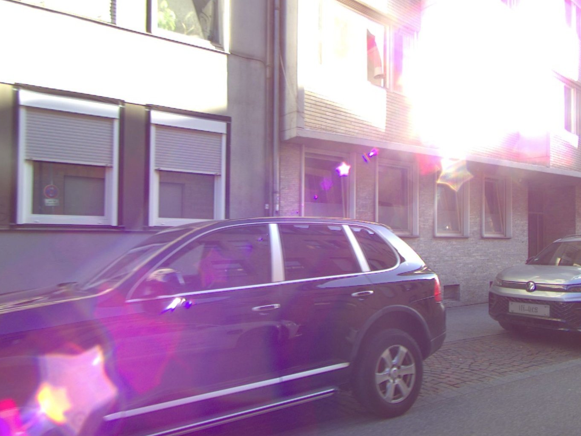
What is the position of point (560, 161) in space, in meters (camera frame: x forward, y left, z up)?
(11.54, -7.23, 1.45)

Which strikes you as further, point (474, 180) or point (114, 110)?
point (474, 180)

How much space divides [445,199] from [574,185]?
12.9 feet

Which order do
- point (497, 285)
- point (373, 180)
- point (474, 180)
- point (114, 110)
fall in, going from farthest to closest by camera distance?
point (474, 180) > point (373, 180) > point (497, 285) > point (114, 110)

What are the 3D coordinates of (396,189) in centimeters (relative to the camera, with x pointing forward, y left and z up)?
(930, -233, 61)

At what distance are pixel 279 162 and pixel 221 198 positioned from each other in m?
1.20

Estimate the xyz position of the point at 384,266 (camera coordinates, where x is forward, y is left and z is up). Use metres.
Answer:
(3.90, -0.87, -0.43)

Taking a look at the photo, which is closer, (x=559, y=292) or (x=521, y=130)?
(x=559, y=292)

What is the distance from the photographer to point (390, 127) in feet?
27.9

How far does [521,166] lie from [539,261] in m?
3.46

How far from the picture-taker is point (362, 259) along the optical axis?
3.72m

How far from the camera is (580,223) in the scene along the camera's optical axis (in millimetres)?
13001

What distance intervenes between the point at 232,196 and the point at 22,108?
2.97 metres

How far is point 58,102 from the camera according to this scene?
17.4 feet

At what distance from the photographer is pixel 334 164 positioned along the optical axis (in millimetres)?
8372

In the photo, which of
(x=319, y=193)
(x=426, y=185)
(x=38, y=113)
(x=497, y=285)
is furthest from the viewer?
(x=319, y=193)

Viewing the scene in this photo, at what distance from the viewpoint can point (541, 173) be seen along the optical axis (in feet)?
36.3

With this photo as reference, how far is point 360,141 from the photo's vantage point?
24.4 ft

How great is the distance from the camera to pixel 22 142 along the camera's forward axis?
5.09m

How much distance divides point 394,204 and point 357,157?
1.75 m

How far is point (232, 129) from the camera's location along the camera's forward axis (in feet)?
21.5

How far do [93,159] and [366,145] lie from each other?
15.0 feet

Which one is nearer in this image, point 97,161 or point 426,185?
point 97,161
